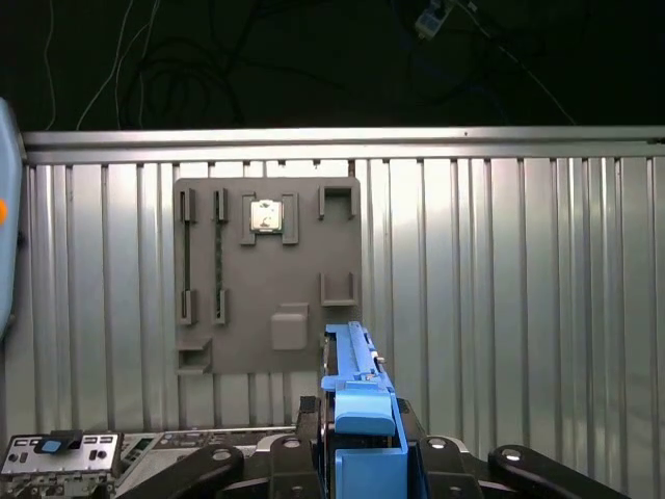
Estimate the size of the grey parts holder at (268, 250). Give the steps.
Real size ≈ 21.4 cm
Edge pixels: (267, 179), (269, 371)
Size in the image = sqrt((269 - 267)^2 + (371 - 179)^2) = 192 px
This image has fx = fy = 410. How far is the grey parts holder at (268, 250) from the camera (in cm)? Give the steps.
Distance = focal length * real size / size in the image = 410 * 21.4 / 192 = 45.7 cm
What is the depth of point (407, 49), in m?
1.302
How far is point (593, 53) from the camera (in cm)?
132.5
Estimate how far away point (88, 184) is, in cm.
45.7
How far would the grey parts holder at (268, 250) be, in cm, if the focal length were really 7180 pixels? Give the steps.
Distance = focal length * real size / size in the image = 7180 * 21.4 / 192 = 800.3 cm
